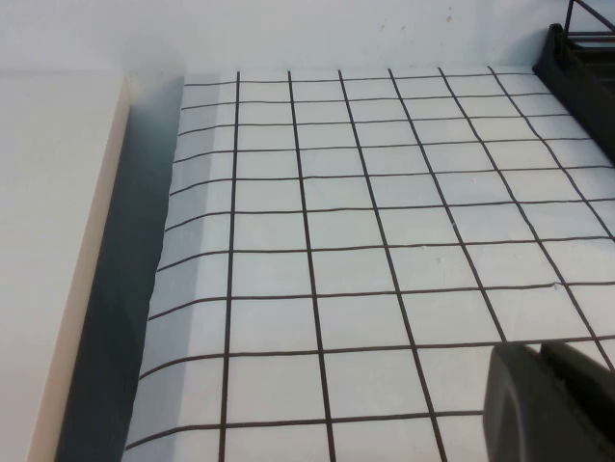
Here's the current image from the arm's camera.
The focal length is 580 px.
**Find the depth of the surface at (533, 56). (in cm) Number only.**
63.3

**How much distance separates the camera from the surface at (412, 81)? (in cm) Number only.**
60.4

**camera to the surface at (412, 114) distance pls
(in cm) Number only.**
55.4

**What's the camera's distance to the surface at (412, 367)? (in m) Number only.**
0.339

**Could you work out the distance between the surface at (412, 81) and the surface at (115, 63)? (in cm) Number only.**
29.4

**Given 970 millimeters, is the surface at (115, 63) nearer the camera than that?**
Yes.

